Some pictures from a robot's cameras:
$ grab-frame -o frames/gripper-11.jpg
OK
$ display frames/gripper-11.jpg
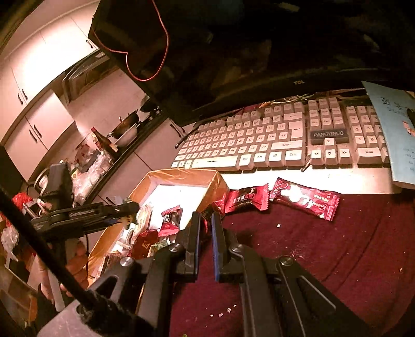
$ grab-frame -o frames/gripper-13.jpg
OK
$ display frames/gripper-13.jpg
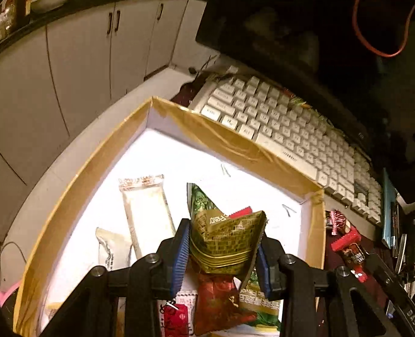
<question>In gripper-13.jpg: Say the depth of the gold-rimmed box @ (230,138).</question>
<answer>around 7.6 in</answer>
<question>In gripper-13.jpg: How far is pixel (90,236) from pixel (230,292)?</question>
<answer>around 4.7 in</answer>
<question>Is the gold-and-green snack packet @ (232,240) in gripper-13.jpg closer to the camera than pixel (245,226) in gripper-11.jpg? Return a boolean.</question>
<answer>true</answer>
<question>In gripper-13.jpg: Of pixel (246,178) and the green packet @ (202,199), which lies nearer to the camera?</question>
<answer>the green packet @ (202,199)</answer>
